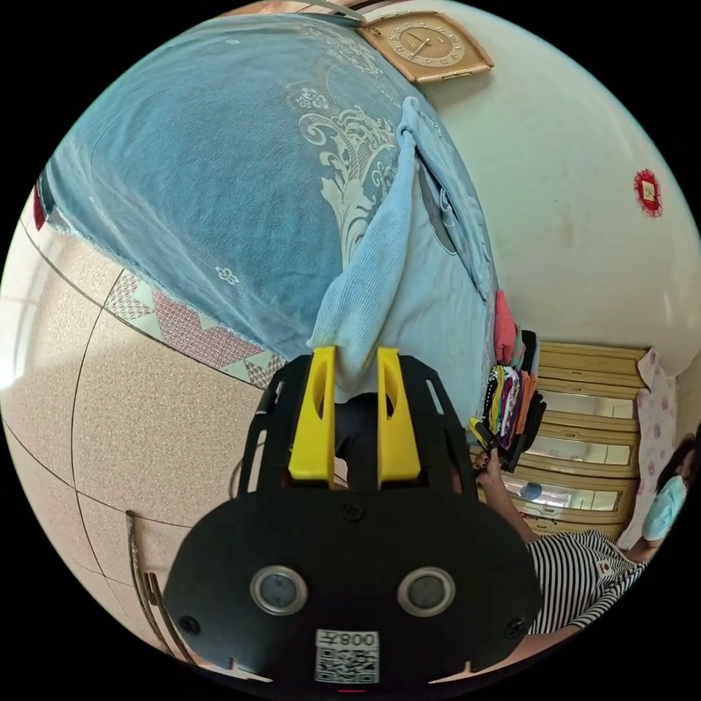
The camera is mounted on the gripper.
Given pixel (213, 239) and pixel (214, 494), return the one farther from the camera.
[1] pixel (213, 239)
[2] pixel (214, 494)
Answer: [2] pixel (214, 494)
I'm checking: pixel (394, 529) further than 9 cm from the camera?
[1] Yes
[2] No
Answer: [2] No
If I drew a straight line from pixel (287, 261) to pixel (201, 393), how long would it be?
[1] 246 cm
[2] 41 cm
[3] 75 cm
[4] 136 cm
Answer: [3] 75 cm
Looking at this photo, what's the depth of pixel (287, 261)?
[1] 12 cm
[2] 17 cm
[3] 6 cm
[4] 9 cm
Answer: [2] 17 cm
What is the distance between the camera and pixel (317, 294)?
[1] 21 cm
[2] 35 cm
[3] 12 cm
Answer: [1] 21 cm
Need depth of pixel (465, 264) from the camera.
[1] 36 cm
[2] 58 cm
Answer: [2] 58 cm
